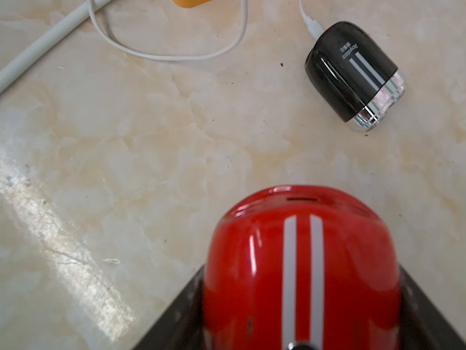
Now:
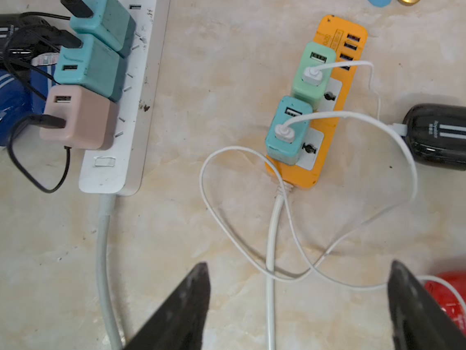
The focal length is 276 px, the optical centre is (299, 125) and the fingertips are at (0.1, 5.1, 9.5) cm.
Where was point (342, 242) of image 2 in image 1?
[166, 76]
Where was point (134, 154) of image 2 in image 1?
out of view
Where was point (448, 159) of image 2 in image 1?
[333, 85]
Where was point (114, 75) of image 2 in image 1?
out of view
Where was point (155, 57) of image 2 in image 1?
out of view
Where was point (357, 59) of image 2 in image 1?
out of view
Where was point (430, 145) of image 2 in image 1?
[329, 61]
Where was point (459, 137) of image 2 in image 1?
[364, 77]
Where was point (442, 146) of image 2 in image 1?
[341, 72]
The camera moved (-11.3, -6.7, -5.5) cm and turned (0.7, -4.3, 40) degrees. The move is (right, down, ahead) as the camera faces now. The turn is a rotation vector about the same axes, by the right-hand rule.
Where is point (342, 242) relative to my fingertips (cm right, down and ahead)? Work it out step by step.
In image 1: (166, 76)
Lens distortion: small
Corrected for the turn = (166, 76) rotated by (-0.7, 4.3, -40) degrees = (190, 168)
Parallax in x = 190 - 342 = -152 px
Pixels from centre = 190 - 299 = -109 px
Depth = (focal length * move right - pixels from centre * move ahead) / parallax = (276 * (-11.3) - (-109) * (-5.5)) / (-152) = (-3118.8 - 599.5) / (-152) = -3718.3 / (-152) = 24.5 cm
Right of the camera ≈ 3.8 cm
Down from the camera ≈ 9.7 cm
Offset = (right, down, depth) - fingertips = (3.8, 9.7, 24.5) - (0.1, 5.1, 9.5) = (3.7, 4.6, 15.0) cm
Between the fingers? no
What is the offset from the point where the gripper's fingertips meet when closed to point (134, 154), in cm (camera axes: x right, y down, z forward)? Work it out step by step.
In image 1: out of view, so can't triangulate
Depth by eye ≈ 25.1 cm
Right of the camera = (x - centre x) * depth / focal length = (134 - 299) * 25.1 / 276 = -15.0 cm
Down from the camera = (y - centre y) * depth / focal length = (154 - 125) * 25.1 / 276 = 2.6 cm
Offset = (right, down, depth) - fingertips = (-15.0, 2.6, 25.1) - (0.1, 5.1, 9.5) = (-15.1, -2.5, 15.6) cm
Between the fingers? no
